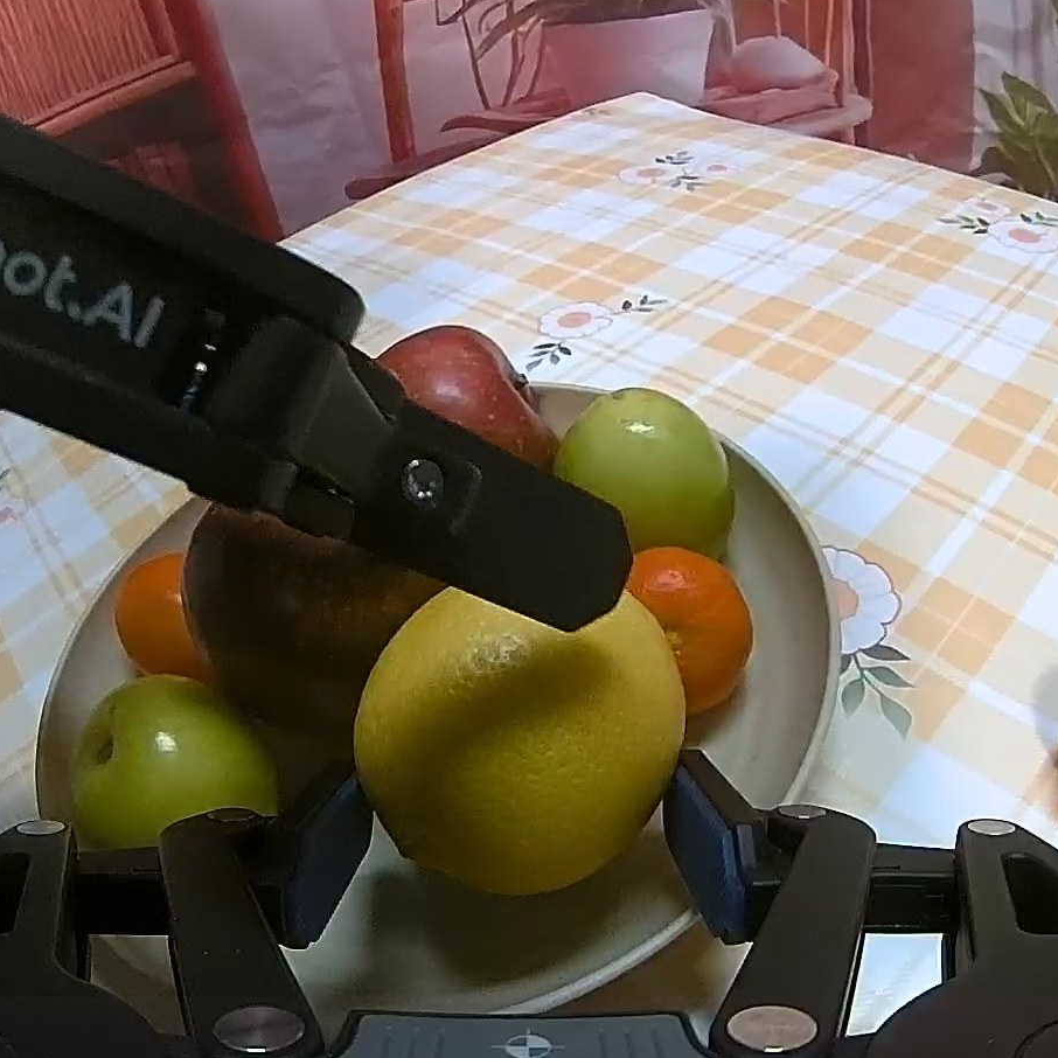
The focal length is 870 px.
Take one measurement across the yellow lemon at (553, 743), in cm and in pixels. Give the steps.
Actual size ≈ 4.9 cm
Opposite edges: (354, 737), (679, 748)
Size in pixels = √((679 - 354)² + (748 - 737)²) = 325 px
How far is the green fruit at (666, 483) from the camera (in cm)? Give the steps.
Actual size ≈ 4.6 cm
Opposite edges: (588, 408), (726, 540)
Size in pixels = √((726 - 588)² + (540 - 408)²) = 191 px
Depth = focal length × actual size / size in pixels = 870 × 4.6 / 191 = 21.0 cm
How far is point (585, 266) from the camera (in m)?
0.38
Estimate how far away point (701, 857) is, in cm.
11.0
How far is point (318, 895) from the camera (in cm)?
10.2
